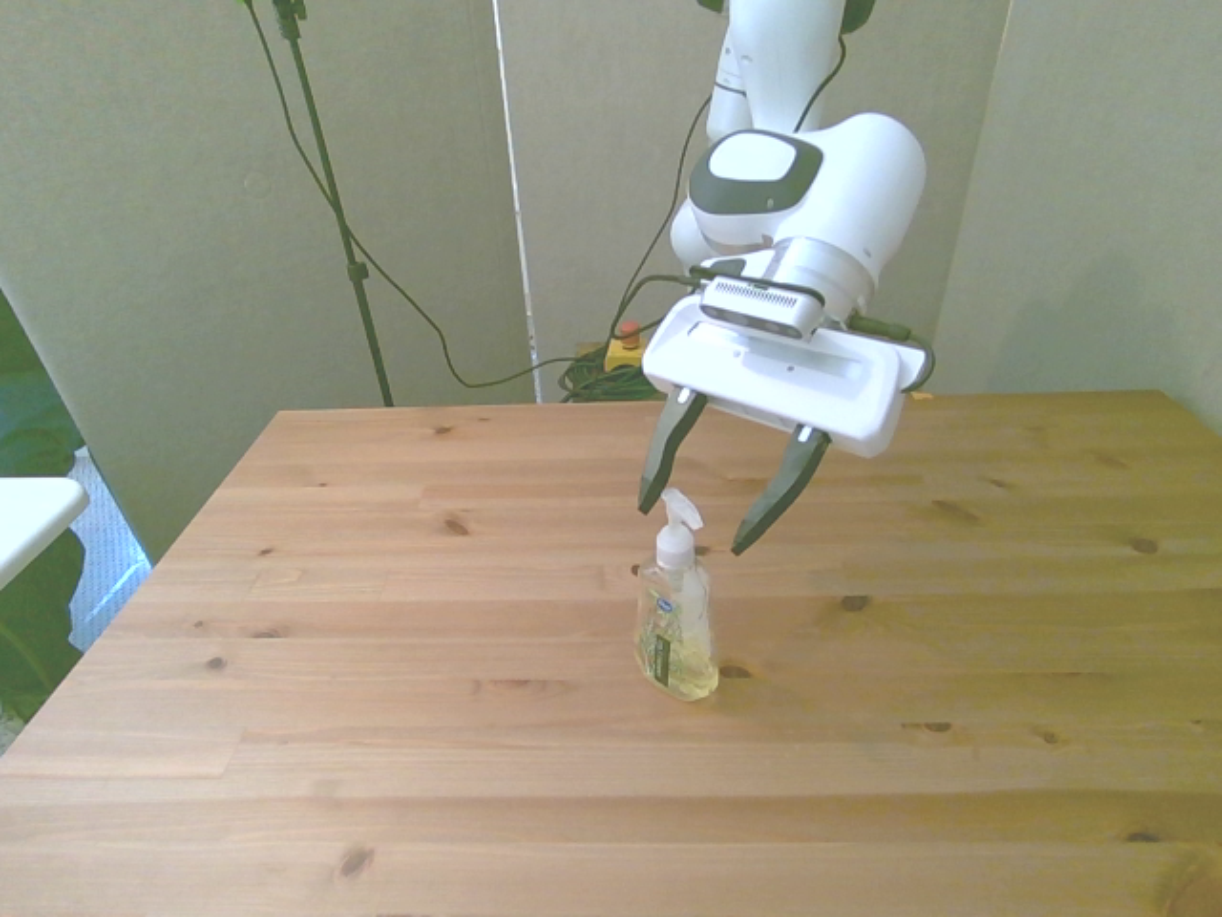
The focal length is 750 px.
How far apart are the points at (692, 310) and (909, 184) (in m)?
0.182
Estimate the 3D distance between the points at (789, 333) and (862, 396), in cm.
7.7
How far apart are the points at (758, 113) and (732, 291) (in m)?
0.257
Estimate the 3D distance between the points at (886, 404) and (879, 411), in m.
0.007
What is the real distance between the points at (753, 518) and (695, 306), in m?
0.183
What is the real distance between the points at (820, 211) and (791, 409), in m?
0.153
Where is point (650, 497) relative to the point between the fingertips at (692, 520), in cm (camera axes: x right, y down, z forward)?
-2.9, -1.6, 2.0
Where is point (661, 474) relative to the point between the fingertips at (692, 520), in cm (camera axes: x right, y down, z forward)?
-2.1, -3.3, 2.2
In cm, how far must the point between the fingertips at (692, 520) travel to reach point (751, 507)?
4.9
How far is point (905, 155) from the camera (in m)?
0.551
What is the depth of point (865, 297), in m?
0.546
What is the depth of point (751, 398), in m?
0.542
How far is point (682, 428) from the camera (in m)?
0.569
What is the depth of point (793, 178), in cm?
55.5
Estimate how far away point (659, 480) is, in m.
0.567
